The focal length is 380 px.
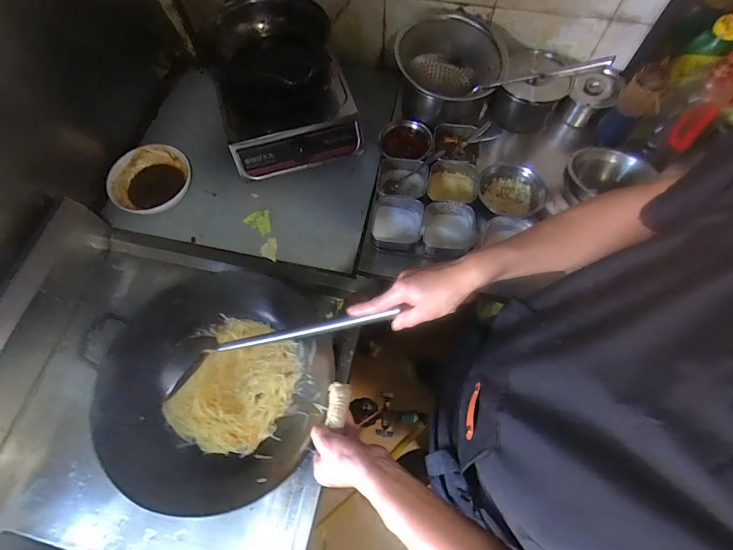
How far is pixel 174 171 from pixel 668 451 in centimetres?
100.7

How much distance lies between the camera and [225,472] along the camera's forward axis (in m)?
0.627

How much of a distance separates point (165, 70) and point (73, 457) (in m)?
0.953

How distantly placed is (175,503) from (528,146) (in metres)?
1.064

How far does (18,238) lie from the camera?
2.335 feet

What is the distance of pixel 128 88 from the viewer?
1062 mm

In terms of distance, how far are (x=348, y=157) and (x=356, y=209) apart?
0.411 feet

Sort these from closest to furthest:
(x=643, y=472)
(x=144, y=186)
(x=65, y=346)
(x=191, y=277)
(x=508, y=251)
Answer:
(x=643, y=472) → (x=508, y=251) → (x=191, y=277) → (x=65, y=346) → (x=144, y=186)

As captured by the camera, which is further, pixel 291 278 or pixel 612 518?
pixel 291 278

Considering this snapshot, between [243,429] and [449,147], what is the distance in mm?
772

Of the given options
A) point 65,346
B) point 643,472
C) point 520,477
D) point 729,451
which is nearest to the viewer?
point 729,451

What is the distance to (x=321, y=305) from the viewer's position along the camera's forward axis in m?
0.803

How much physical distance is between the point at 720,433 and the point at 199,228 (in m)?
0.911

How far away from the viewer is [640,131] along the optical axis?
85.9cm

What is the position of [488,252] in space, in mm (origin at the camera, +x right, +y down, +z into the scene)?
(150, -27, 471)

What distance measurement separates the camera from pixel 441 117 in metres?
0.899

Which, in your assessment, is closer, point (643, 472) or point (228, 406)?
point (643, 472)

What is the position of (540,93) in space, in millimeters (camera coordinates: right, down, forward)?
(394, -412, 872)

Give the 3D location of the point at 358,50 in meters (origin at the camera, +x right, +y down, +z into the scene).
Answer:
(-0.023, -0.645, 1.106)

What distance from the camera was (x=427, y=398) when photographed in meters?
1.423

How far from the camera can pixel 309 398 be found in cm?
68.0

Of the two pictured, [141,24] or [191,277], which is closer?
[191,277]

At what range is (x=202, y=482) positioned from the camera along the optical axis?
1.963 ft
